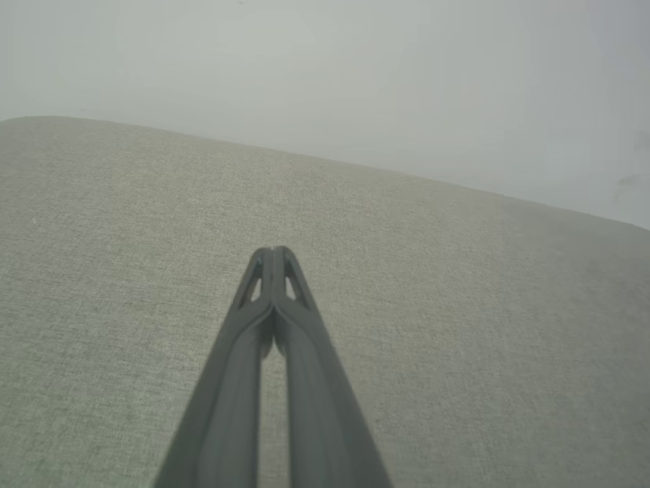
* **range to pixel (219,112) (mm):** 621
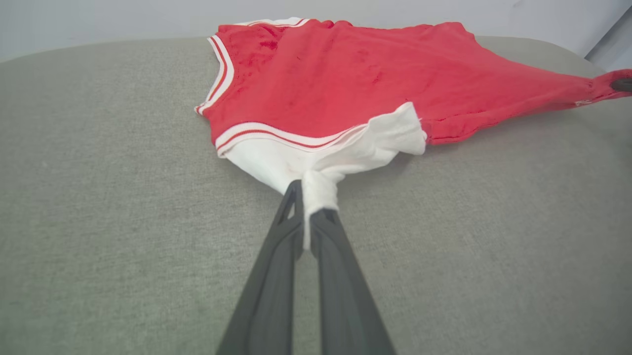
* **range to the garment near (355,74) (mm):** 288
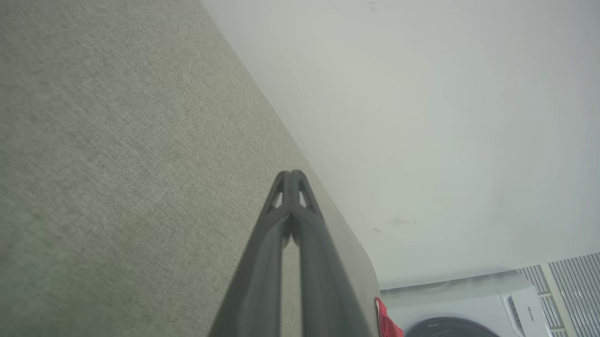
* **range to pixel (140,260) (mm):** 145
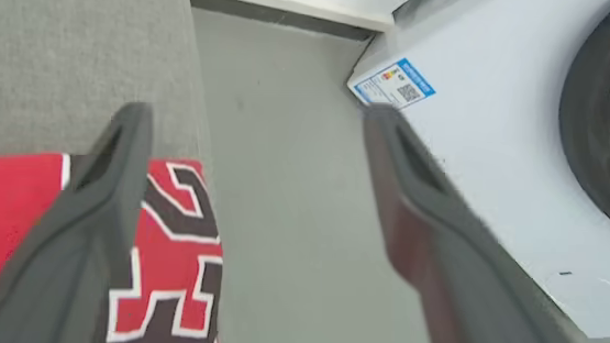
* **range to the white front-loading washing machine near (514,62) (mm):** 652
